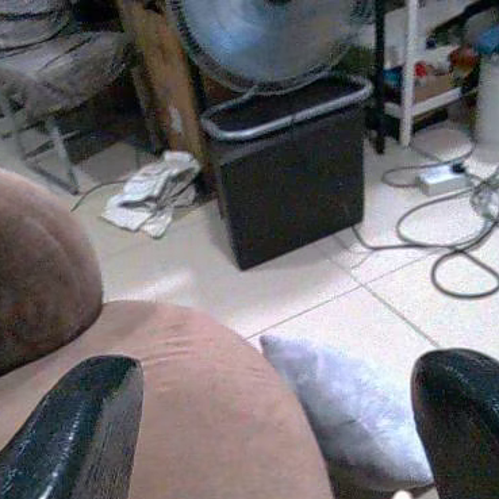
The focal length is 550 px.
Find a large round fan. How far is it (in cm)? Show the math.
Position in the image: (263, 46)
Edges: (185, 46), (348, 46)
Span in pixels = 348 - 185 = 163 px
True span ≈ 37.4 cm
Distance = focal length × true span / span in pixels = 550 × 37.4 / 163 = 126.2 cm
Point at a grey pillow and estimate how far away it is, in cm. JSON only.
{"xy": [359, 413], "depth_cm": 66.0}
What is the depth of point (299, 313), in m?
1.267
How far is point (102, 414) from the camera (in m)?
0.076
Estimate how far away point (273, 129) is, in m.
1.253
